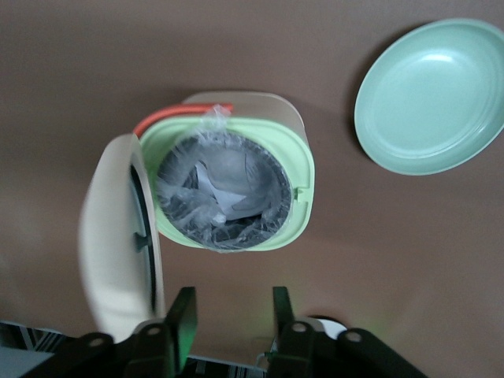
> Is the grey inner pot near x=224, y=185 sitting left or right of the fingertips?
With the gripper as reference, the grey inner pot near x=224, y=185 sits to the left.
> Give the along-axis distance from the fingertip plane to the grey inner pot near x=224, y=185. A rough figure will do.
Moving straight along its axis, the tool tip reaches the level of the grey inner pot near x=224, y=185 after 16 cm.
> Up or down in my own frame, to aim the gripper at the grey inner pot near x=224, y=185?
In gripper coordinates, the vertical direction toward the grey inner pot near x=224, y=185 is up.
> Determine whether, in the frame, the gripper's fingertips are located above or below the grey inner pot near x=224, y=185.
In the frame, the gripper's fingertips are below the grey inner pot near x=224, y=185.
